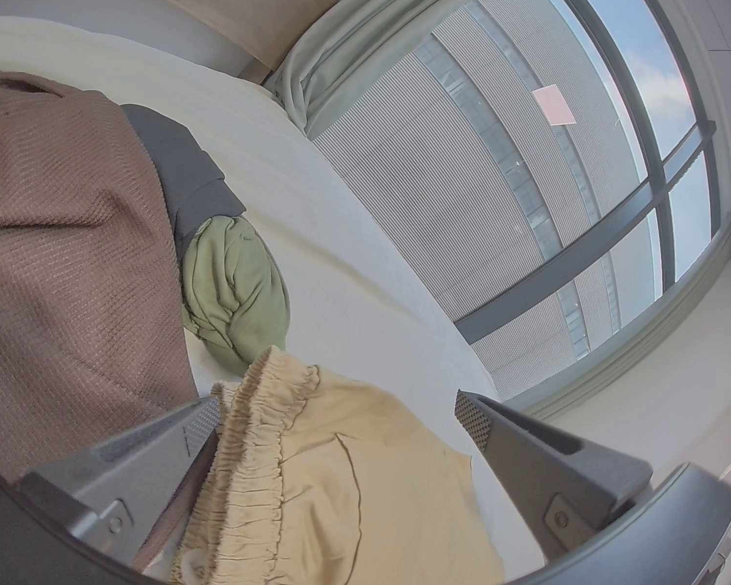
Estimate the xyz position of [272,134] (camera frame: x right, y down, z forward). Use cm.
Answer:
(-21.8, -38.3, 51.8)

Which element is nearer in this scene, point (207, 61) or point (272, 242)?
point (272, 242)

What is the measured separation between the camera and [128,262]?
0.095m

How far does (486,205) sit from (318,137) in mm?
845

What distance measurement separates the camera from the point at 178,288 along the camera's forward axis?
0.428 feet

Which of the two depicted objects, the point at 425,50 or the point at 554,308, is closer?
the point at 425,50

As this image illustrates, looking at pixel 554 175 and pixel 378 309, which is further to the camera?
pixel 554 175

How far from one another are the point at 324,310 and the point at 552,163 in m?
1.387

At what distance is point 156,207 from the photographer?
4.57 inches

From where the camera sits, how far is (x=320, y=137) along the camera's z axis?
97.5 centimetres

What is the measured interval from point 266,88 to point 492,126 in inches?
38.38

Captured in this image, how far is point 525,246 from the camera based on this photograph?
125.4 cm

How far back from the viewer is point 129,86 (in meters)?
0.163

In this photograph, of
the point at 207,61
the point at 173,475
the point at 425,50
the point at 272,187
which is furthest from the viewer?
the point at 425,50

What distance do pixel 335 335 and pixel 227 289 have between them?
0.550 ft

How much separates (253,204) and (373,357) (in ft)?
0.854

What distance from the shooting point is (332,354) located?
280mm

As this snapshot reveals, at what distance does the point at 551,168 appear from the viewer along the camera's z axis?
1.042 meters

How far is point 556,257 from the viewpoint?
4.128 ft

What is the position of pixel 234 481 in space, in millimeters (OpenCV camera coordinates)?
(-50, 79, 82)

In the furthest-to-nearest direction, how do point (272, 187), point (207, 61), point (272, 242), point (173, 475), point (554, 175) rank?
point (554, 175)
point (207, 61)
point (272, 187)
point (272, 242)
point (173, 475)

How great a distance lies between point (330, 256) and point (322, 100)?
765 millimetres

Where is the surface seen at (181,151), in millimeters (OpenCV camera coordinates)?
(-142, -110, 149)
